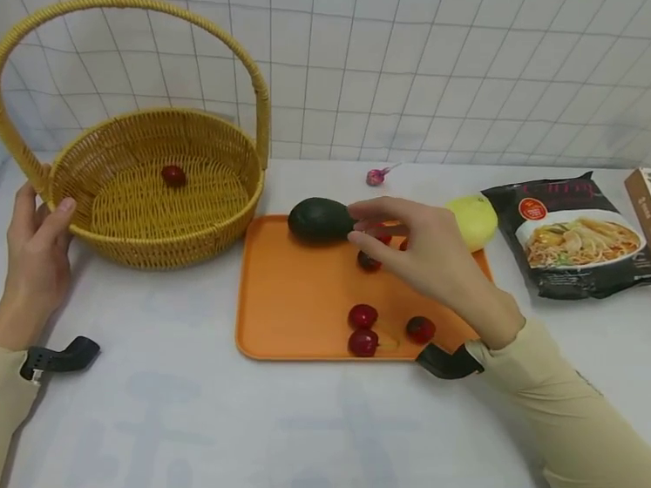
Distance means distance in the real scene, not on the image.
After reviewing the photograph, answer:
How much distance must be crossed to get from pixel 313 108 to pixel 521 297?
1.247 feet

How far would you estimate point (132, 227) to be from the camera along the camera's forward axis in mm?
529

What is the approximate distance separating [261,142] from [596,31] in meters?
0.410

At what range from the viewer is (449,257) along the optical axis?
367 mm

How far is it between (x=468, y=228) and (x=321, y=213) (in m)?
0.172

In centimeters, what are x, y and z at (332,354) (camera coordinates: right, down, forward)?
(0.7, 13.3, 44.8)

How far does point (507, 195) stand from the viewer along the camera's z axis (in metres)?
0.565

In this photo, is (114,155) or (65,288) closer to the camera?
(65,288)

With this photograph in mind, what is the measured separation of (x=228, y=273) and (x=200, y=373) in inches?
5.33

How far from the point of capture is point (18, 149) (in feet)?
1.340

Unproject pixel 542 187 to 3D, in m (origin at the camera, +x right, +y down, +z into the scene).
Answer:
(0.288, -0.083, 0.566)

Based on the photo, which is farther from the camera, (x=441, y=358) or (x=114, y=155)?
(x=114, y=155)

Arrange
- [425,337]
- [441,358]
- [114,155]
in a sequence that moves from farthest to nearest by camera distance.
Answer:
[114,155] → [425,337] → [441,358]

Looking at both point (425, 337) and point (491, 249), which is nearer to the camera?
point (425, 337)

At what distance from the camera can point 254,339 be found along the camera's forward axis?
447 mm

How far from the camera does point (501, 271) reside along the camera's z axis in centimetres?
52.6

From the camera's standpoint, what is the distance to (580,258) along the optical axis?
1.663ft

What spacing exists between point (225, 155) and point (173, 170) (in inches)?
3.34

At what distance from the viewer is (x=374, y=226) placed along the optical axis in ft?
1.529

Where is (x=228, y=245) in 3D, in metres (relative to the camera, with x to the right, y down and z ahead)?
(-0.121, 0.002, 0.519)

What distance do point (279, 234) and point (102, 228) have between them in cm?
22.6

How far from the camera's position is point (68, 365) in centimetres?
40.7

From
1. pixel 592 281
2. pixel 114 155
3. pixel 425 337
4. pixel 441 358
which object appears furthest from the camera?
pixel 114 155
